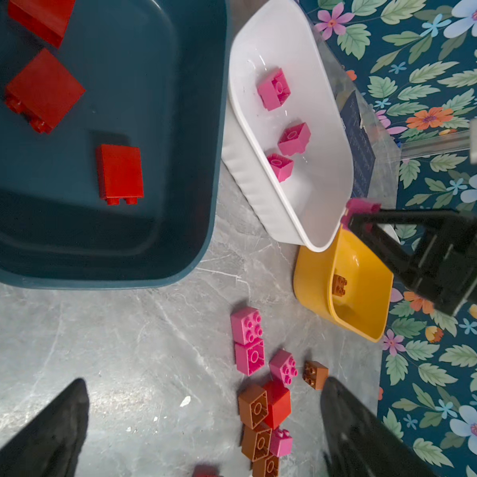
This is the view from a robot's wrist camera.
**Question:** Am I right that the red lego located at [44, 92] is wider than 70 mm?
A: Yes
B: No
**Answer:** B

**Question:** Range to the red lego located at [44, 92]?
A: 88 mm
B: 355 mm
C: 176 mm
**Answer:** C

**Question:** Depth reading at the teal bin located at [14, 211]?
A: 802 mm
B: 379 mm
C: 179 mm
D: 1698 mm
**Answer:** C

